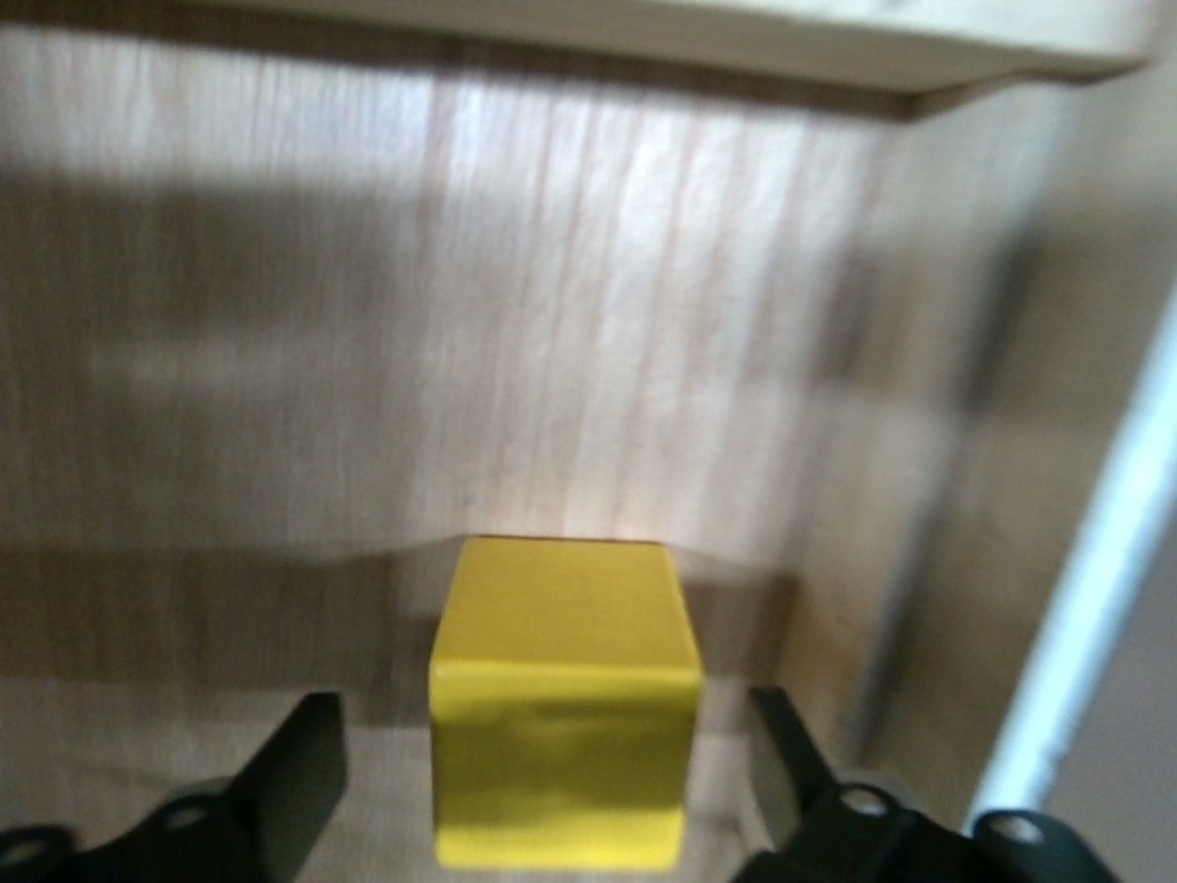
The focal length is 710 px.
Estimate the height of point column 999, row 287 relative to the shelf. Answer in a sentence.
It's 2.7 cm up.

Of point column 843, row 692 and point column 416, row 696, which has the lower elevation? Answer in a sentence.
It's point column 416, row 696.

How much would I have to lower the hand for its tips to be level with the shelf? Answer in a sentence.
The tips are 2.1 cm up.

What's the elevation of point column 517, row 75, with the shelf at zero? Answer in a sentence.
It's 0.0 cm up.

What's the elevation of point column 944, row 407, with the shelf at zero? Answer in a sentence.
It's 2.6 cm up.

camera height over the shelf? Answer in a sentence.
The camera is at 15.4 cm.

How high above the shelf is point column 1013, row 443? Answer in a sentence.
Its height is 4.1 cm.

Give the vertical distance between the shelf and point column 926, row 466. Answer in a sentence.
Its height is 2.7 cm.

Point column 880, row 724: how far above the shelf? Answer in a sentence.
It's 3.6 cm up.

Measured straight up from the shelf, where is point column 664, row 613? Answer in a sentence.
It's 2.9 cm up.

